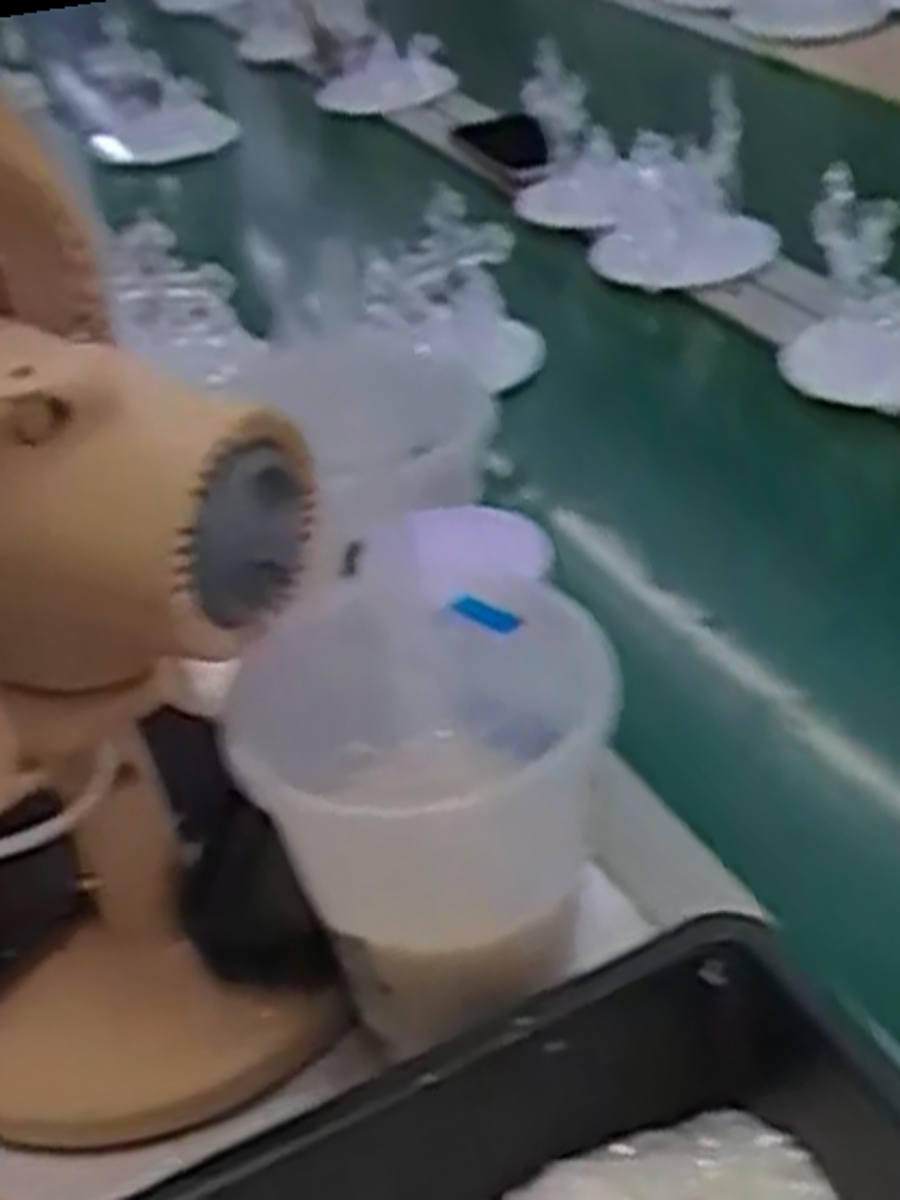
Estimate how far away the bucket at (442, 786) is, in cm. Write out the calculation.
Edges: (411, 589), (411, 1053)
Actual span: about 15.1 cm
Apparent span = 1053 - 589 = 464 px
Focal length: about 1510 px
Distance from the camera = focal length * actual span / apparent span = 1510 * 15.1 / 464 = 49.1 cm
